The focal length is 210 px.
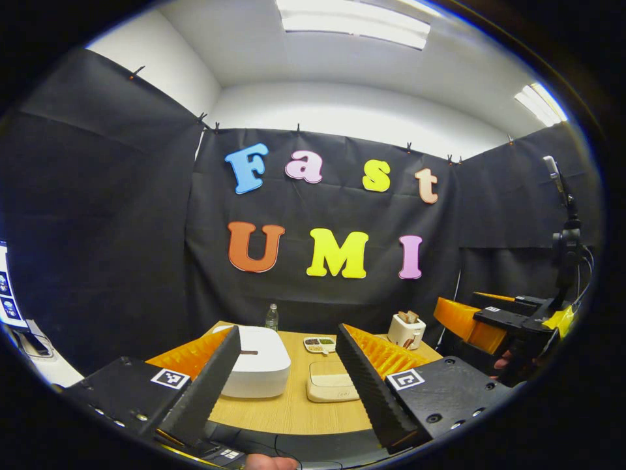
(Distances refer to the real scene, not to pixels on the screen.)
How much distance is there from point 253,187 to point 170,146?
21.84 inches

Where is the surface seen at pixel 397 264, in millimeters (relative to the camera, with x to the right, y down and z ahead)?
(487, 187, 1118)

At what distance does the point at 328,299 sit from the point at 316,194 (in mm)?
663

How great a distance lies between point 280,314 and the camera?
1.045m

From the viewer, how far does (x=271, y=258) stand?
3.577 ft

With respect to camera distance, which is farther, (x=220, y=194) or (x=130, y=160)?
(x=220, y=194)

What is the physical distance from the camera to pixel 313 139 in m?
1.180

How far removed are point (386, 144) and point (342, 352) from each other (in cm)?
144.5

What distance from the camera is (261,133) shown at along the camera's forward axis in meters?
1.141

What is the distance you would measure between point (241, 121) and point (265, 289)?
1.366 meters

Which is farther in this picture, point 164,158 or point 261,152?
point 261,152

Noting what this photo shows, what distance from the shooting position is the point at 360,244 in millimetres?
1144

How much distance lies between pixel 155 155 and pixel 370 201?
3.926 ft

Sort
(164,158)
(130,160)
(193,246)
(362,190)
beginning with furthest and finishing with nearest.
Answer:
1. (362,190)
2. (193,246)
3. (164,158)
4. (130,160)

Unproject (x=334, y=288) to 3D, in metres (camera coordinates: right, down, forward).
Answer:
(0.123, 0.330, 1.106)

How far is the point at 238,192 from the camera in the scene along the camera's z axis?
1.097 m

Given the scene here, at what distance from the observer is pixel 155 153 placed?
0.726 m

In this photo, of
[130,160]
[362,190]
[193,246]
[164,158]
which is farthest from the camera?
[362,190]

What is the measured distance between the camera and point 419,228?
3.692 feet

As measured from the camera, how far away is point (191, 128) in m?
0.946

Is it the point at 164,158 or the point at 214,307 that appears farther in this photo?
the point at 214,307

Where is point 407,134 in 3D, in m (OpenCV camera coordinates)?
(0.777, -0.906, 1.361)

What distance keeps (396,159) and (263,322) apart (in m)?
1.390
